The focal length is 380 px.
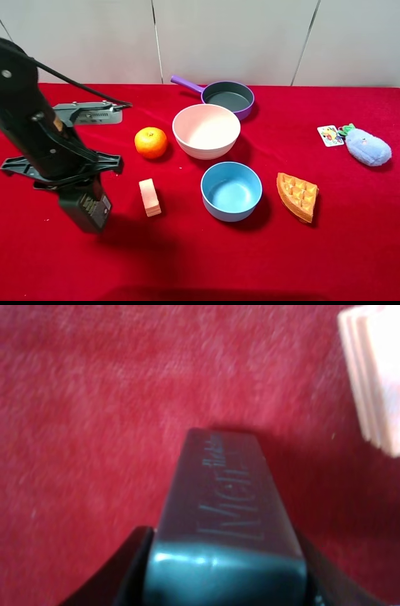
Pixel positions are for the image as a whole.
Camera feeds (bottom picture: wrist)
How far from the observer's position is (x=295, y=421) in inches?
7.88

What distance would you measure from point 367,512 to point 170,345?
146 millimetres

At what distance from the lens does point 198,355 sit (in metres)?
0.186

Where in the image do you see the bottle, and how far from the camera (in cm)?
[229, 506], 9.9 cm

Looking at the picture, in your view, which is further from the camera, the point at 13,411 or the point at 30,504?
the point at 30,504

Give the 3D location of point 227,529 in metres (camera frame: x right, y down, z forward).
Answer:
(0.006, 0.017, 0.088)

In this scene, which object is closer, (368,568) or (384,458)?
(384,458)

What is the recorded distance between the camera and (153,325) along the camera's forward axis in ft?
0.590

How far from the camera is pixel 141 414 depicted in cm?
19.6

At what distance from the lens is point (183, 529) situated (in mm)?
86

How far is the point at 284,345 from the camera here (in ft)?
0.608

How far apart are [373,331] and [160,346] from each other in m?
0.093

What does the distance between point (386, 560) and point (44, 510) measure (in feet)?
0.673

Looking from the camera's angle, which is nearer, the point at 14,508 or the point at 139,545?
the point at 139,545

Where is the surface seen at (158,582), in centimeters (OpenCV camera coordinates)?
(-0.9, 2.7, 8.1)

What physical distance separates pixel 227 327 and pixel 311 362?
0.044 meters

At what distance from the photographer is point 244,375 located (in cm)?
19.0

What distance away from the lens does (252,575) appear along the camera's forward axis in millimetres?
81
